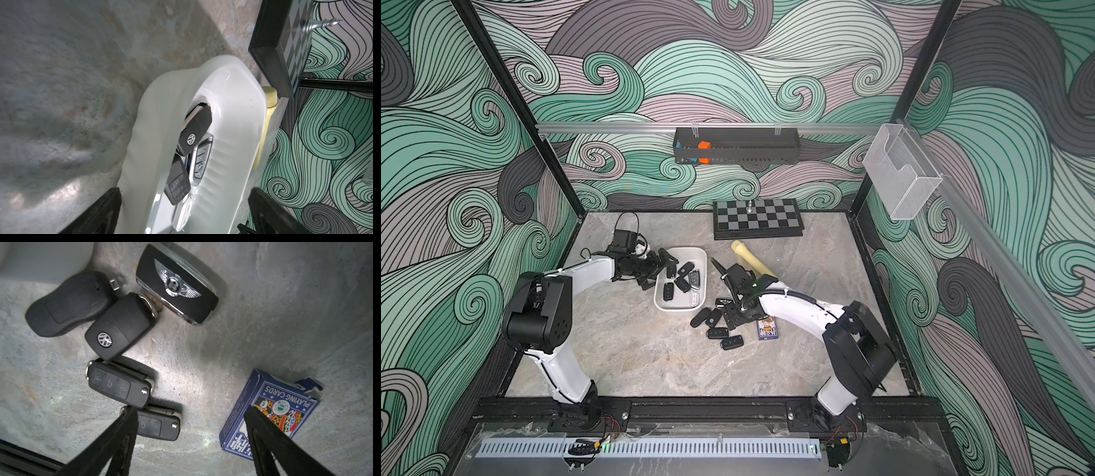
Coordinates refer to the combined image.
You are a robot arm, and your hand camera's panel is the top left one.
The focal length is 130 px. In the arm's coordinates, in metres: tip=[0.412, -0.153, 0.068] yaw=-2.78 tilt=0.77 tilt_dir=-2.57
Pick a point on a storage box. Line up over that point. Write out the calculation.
Storage box: pixel (238, 94)
Going straight down, the gripper lands at: (147, 158)
Gap right in the picture ≈ 0.110 m
Gap up in the picture ≈ 0.053 m
Picture right, in the arm's axes = (cos(yaw), sin(yaw)) = (cos(-2.78), sin(-2.78)) = (-0.935, -0.354)
Picture up, in the arm's axes = (-sin(yaw), cos(yaw)) = (0.354, -0.935)
Move = gap right × picture right + gap up × picture up = 0.110 × (-0.935, -0.354) + 0.053 × (0.354, -0.935) = (-0.084, -0.088) m
Target = tip + move = (0.412, -0.153) + (-0.084, -0.088) = (0.328, -0.241) m
Length of the move = √((-0.084)² + (-0.088)²) = 0.122 m
Already lined up (within 0.02 m)? 0.122 ≥ 0.02, so no
